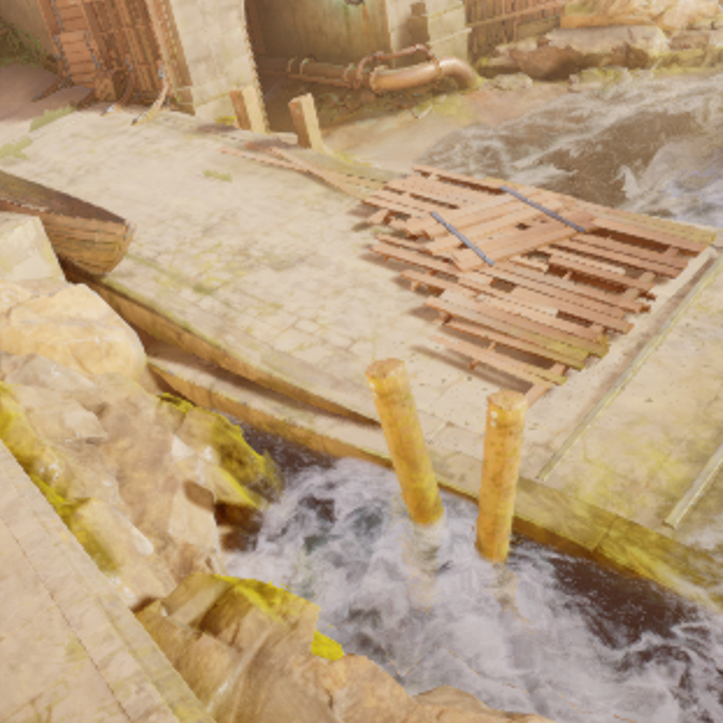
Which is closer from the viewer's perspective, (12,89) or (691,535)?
(691,535)

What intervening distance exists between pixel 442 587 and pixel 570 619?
137 centimetres

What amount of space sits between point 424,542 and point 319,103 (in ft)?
60.8

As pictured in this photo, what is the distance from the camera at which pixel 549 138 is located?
64.4 feet

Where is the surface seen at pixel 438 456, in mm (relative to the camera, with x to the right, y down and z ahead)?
(830, 1151, 8976)

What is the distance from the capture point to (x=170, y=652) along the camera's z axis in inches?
231

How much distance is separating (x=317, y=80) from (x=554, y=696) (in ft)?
66.4

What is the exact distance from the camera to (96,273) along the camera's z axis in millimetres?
12383

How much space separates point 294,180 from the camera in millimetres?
15286

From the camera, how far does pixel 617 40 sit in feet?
69.6

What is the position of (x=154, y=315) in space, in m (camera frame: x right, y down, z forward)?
(-3.44, -0.75, 11.88)

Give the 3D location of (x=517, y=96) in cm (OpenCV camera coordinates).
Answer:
(389, -695, 2130)

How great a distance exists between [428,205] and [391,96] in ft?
32.1

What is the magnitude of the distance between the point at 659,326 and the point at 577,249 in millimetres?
1985

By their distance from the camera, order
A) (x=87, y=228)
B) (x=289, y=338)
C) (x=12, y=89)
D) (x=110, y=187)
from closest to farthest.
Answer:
(x=289, y=338), (x=87, y=228), (x=110, y=187), (x=12, y=89)

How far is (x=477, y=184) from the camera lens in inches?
556

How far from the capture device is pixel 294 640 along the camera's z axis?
588 centimetres

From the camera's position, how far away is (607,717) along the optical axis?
7.31 metres

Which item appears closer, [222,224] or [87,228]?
[87,228]

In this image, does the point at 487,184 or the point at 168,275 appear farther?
the point at 487,184

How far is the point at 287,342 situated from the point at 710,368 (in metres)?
5.40

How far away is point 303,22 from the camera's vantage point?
24833mm

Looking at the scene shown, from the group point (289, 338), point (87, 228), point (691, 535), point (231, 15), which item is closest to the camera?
point (691, 535)
